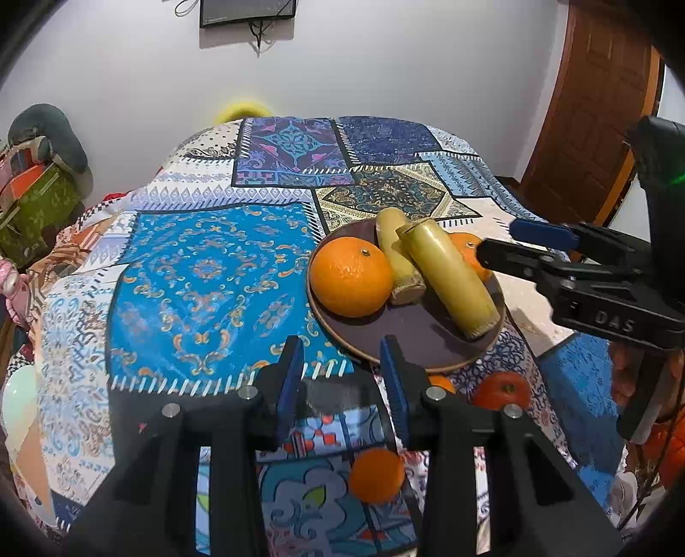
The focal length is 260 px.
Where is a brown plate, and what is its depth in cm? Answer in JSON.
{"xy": [431, 341], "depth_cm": 21.0}
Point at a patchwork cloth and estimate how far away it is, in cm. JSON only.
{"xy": [186, 294], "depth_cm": 21.1}
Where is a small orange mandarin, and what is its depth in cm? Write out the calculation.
Location: (350, 273)
Opposite edges: (316, 254), (385, 300)
Size in the image = √((385 - 316)² + (300 - 254)²) = 83 px
Physical size ≈ 6.4 cm
Distance from the camera = focal length · physical size / size in the image = 260 · 6.4 / 83 = 20.0 cm
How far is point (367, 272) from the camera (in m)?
0.193
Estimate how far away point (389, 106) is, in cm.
117.6
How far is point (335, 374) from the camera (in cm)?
18.6
